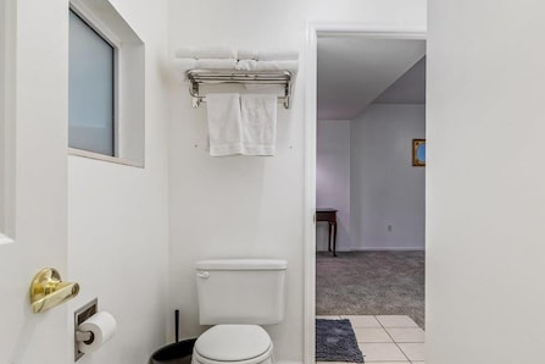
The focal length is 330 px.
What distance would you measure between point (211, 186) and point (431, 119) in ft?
4.33

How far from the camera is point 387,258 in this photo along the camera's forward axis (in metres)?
5.05

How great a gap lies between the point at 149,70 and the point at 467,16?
1.44m

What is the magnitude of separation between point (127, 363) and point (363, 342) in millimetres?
1662

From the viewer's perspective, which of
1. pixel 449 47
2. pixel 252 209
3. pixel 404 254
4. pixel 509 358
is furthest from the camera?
pixel 404 254

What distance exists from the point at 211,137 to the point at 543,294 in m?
1.61

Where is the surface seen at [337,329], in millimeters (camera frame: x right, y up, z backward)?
(514, -1172, -2541)

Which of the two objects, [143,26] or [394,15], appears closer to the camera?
[143,26]

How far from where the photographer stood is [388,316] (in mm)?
2836

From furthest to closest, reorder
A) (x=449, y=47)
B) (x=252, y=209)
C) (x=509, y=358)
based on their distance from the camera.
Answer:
(x=252, y=209) → (x=449, y=47) → (x=509, y=358)

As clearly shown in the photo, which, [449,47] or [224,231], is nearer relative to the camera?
[449,47]

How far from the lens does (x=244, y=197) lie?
1999mm

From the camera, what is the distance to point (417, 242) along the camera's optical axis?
5.67 m

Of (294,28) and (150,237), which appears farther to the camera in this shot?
(294,28)

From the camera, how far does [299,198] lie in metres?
1.98

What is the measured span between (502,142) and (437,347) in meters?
0.62

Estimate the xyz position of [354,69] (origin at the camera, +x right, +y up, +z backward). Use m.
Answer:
(0.84, 1.15, -3.47)

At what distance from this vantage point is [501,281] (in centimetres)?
68

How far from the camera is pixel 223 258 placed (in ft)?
6.45

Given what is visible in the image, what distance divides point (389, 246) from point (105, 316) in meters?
5.34

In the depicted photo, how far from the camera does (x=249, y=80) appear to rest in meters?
1.89

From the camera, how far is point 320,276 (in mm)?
4092

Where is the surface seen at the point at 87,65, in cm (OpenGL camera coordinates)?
(-77, 48, -142)
